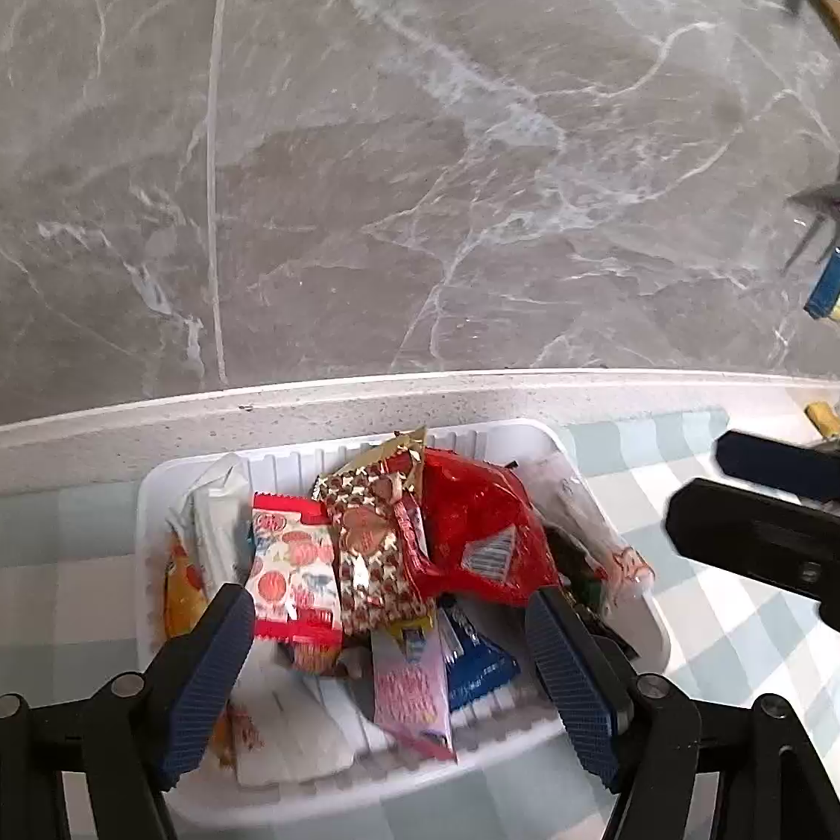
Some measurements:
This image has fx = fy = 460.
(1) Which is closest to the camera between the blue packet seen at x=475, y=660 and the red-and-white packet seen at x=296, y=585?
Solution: The red-and-white packet
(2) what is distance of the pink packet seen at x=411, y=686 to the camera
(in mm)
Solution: Around 179 mm
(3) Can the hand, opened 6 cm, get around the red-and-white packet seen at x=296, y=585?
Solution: Yes
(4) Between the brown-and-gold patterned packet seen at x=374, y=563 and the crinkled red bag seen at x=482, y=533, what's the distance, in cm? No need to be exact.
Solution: Around 5 cm
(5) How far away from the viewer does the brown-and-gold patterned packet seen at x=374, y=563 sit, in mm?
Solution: Around 188 mm
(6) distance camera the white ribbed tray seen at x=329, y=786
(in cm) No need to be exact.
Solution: Around 17 cm
